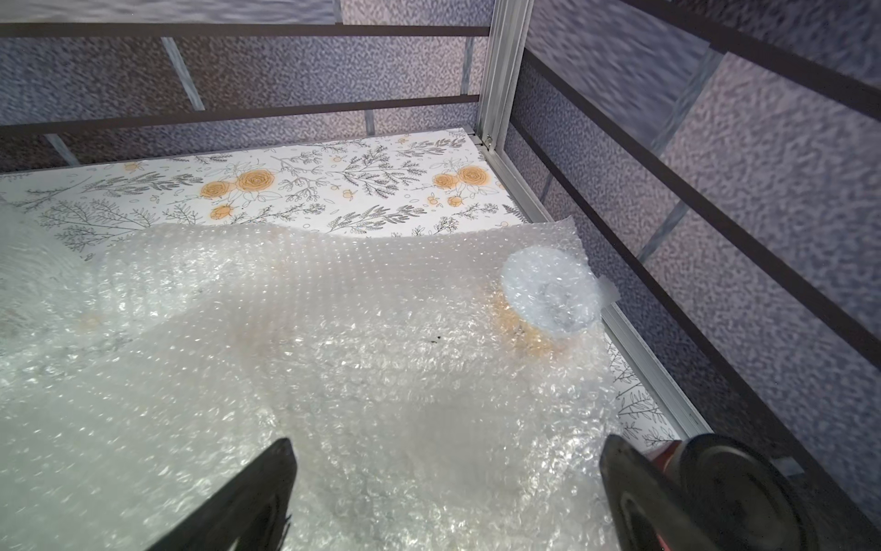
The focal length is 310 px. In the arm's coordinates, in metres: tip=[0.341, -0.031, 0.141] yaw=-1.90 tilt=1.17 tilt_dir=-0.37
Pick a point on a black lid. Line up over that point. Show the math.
Black lid: at (729, 496)
Spot straight below the gripper: (428, 507)
Gap right in the picture ≈ 0.130 m
Gap up in the picture ≈ -0.002 m
Picture right, in the arm's axes = (cos(yaw), sin(yaw)) = (cos(-1.90), sin(-1.90)) = (-0.323, -0.946)
Picture up, in the arm's axes = (-sin(yaw), cos(yaw)) = (0.946, -0.323)
Move = gap right × picture right + gap up × picture up = 0.130 × (-0.323, -0.946) + (-0.002) × (0.946, -0.323) = (-0.044, -0.122) m
Target = tip + move = (0.341, -0.031) + (-0.044, -0.122) = (0.297, -0.153) m
Length of the move = √((-0.044)² + (-0.122)²) = 0.130 m
Lined up to begin with (within 0.02 m)? 0.130 ≥ 0.02, so no
